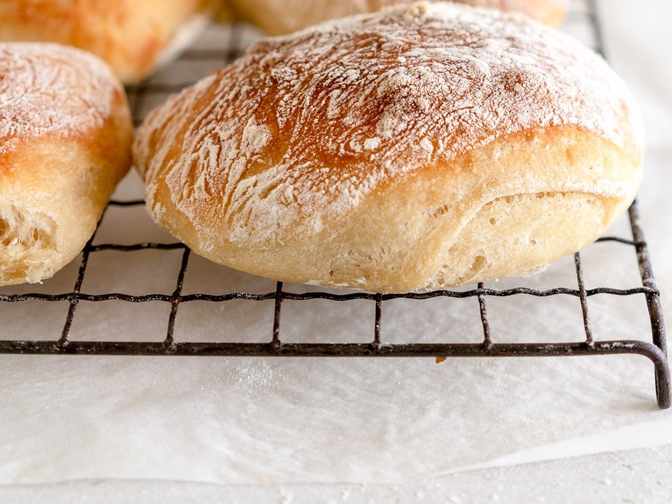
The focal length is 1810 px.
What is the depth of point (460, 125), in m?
0.519
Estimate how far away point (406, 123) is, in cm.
51.8
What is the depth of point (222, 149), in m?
0.531
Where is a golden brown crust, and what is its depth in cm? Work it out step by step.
Position in the image: (395, 152)
Opposite edges: (141, 170), (638, 134)
Size in the image = sqrt((638 - 141)**2 + (170 - 134)**2) = 498 px
Actual size ~ 14.4 cm
Distance = focal length * actual size / size in the image = 1810 * 14.4 / 498 = 52.3 cm
